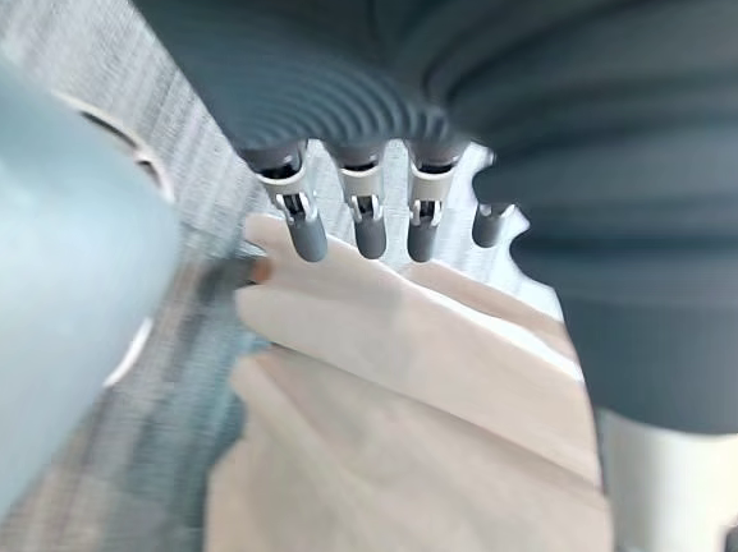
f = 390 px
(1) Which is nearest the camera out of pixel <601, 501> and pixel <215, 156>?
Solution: pixel <601, 501>
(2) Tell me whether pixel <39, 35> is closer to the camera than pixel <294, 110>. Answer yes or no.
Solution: No
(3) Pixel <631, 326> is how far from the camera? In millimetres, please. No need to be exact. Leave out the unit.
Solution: 62
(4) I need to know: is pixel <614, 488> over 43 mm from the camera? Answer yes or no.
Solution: Yes
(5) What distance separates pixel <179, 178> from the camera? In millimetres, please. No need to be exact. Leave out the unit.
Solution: 540
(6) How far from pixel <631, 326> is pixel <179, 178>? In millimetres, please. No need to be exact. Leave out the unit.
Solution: 578
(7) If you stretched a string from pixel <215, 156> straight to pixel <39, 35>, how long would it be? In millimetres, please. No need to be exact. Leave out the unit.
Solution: 211
